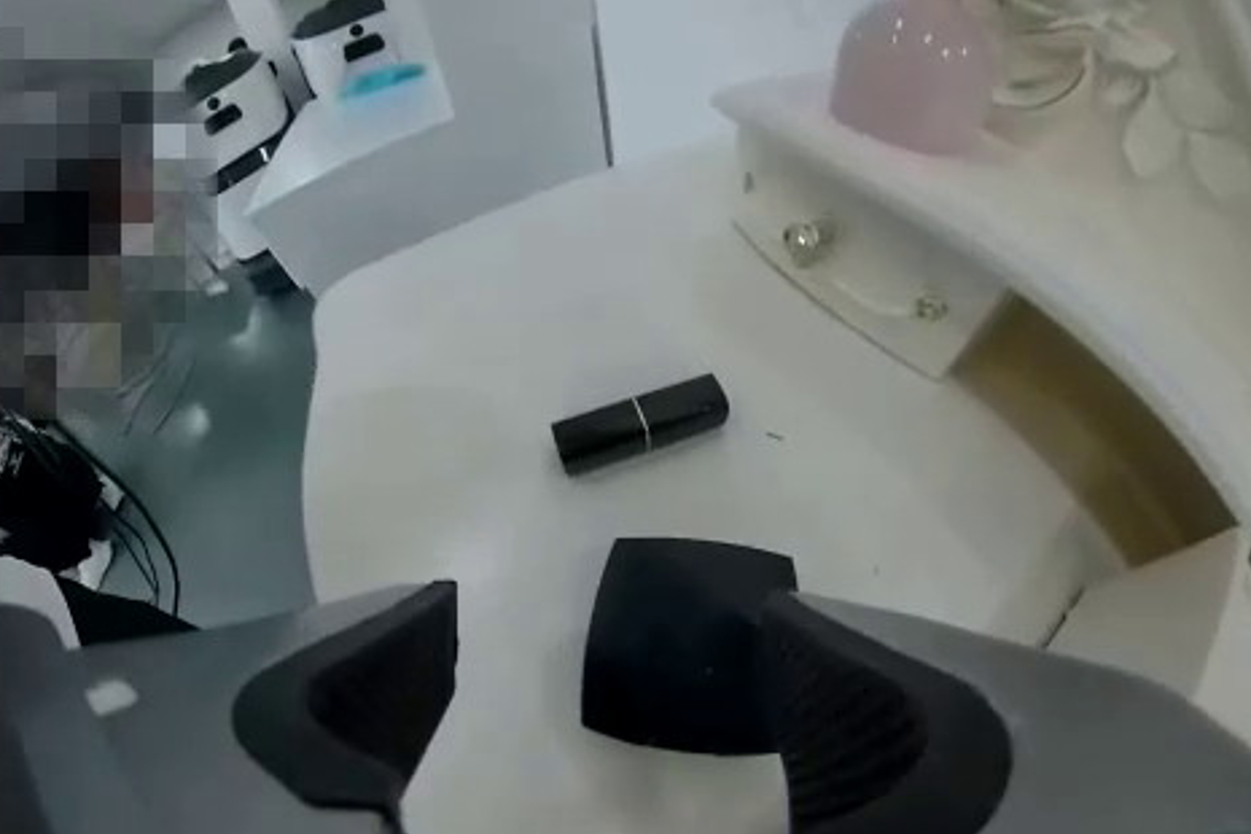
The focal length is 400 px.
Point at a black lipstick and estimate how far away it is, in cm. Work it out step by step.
Position in the image: (638, 426)
Endpoints: (559, 450), (725, 395)
Size in the image = sqrt((725 - 559)^2 + (450 - 395)^2) = 175 px
Actual size: about 7.3 cm
Depth = focal length * actual size / size in the image = 400 * 7.3 / 175 = 16.7 cm
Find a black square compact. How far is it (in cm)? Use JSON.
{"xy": [676, 660], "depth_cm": 11.1}
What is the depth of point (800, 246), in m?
0.185
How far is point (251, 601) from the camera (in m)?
1.010
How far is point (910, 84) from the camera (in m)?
0.125
